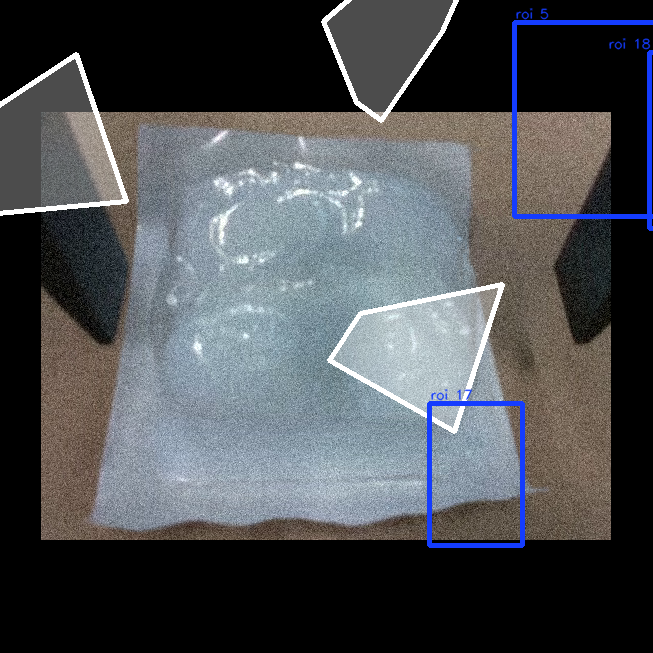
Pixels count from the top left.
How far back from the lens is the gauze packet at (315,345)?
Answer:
0.092 metres
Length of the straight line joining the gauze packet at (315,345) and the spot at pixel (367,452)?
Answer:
0.023 metres
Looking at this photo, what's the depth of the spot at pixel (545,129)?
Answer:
0.167 metres
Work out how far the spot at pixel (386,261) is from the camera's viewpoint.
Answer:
0.100 metres
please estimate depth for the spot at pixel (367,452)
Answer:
0.104 metres
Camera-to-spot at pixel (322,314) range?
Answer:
0.094 metres
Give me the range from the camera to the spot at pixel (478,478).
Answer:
0.112 metres
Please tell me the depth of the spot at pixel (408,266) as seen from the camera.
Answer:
0.101 metres
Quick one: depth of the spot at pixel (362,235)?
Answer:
0.102 metres
